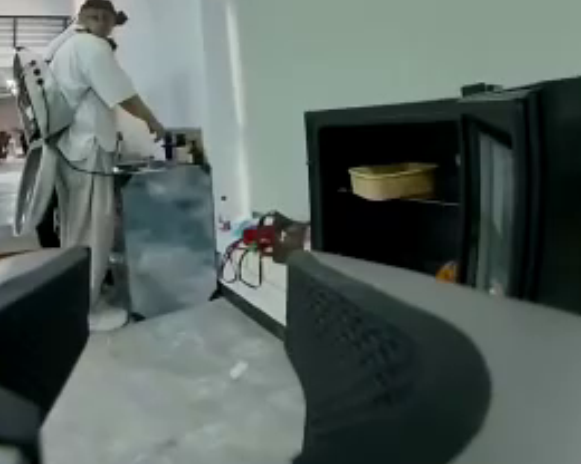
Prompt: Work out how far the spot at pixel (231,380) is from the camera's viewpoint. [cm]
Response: Its depth is about 142.9 centimeters.

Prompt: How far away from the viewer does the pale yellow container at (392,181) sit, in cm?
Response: The camera is 64.5 centimeters from the pale yellow container at (392,181).

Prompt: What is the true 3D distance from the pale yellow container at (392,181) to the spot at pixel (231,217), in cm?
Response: Best guess: 137.8 centimeters.

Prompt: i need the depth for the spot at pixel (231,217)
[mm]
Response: Around 1924 millimeters.

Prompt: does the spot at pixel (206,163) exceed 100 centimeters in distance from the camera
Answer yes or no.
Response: Yes.

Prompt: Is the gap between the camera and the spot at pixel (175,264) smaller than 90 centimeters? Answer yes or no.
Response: No.

